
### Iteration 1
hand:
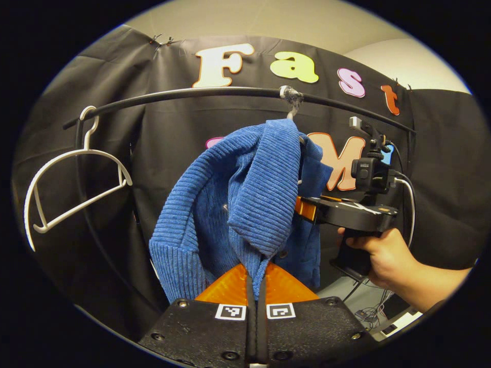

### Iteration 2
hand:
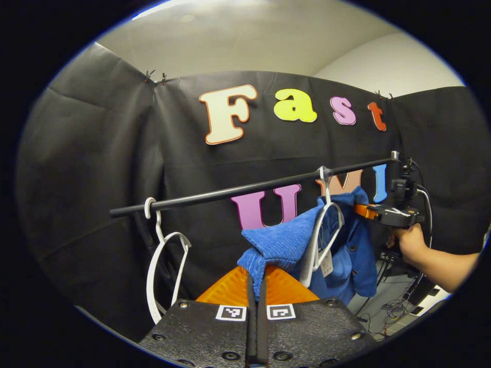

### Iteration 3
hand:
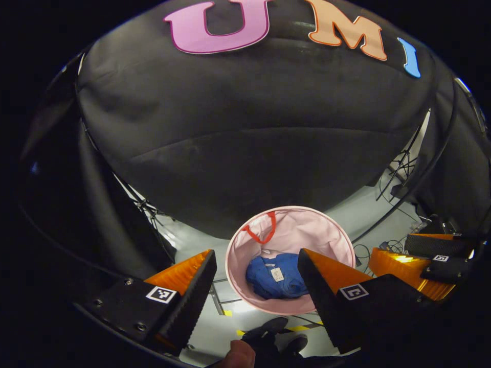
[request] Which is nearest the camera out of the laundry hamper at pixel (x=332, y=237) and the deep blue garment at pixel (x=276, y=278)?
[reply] laundry hamper
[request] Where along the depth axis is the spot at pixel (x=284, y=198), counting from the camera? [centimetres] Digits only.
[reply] 69.4
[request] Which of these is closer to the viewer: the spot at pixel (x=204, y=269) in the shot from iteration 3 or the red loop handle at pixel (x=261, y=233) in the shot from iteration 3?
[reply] spot at pixel (x=204, y=269) in the shot from iteration 3
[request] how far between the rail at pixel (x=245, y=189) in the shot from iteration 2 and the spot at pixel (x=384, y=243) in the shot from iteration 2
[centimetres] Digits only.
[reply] 106.8
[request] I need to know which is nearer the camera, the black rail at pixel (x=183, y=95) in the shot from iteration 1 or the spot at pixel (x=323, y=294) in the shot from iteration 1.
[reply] black rail at pixel (x=183, y=95) in the shot from iteration 1
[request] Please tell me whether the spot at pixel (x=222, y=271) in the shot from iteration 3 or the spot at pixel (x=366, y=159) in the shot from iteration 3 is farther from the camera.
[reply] spot at pixel (x=222, y=271) in the shot from iteration 3
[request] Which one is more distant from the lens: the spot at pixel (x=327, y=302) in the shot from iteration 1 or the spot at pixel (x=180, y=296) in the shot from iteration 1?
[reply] spot at pixel (x=180, y=296) in the shot from iteration 1
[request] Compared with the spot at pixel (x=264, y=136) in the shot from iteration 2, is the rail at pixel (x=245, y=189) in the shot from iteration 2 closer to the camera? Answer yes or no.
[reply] yes
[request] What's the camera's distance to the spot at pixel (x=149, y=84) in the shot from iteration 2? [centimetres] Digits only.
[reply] 57.3
